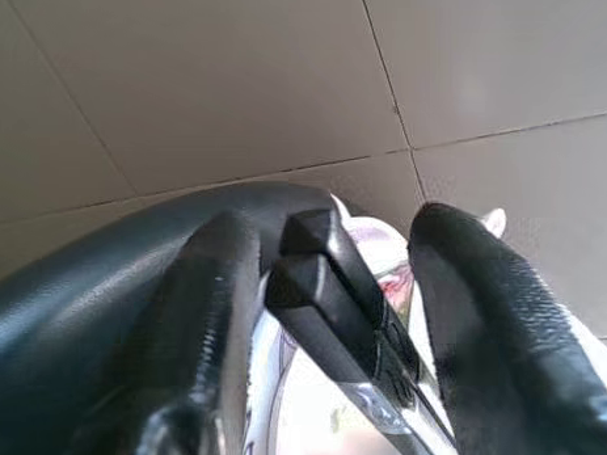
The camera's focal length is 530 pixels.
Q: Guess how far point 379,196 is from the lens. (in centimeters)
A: Its depth is about 40.5cm.
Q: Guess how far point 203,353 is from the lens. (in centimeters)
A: Its depth is about 6.5cm.
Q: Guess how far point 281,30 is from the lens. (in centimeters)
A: Its depth is about 33.6cm.
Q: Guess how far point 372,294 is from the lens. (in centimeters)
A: Its depth is about 10.0cm.
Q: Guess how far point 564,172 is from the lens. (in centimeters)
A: Its depth is about 35.0cm.
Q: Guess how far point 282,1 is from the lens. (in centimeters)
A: Its depth is about 32.2cm.
